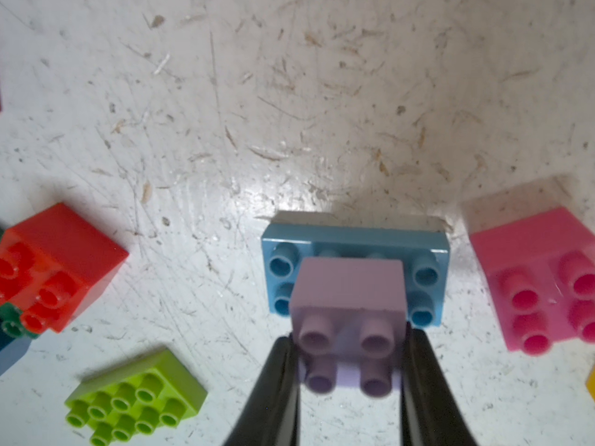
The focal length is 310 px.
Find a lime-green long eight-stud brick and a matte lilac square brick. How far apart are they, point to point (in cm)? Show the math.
Lime-green long eight-stud brick: at (145, 395), depth ~ 13.7 cm
Matte lilac square brick: at (348, 296), depth ~ 8.2 cm
Offset in the image plane ~ 10.8 cm
Depth offset = 13.7 - 8.2 = 5.5 cm
Distance = sqrt(offset in the image plane**2 + depth offset**2) = sqrt(10.8**2 + 5.5**2) = 12.1 cm
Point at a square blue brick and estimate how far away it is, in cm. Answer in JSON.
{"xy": [290, 243], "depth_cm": 10.3}
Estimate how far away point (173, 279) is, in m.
0.130
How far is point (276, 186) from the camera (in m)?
0.112
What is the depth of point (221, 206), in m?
0.116
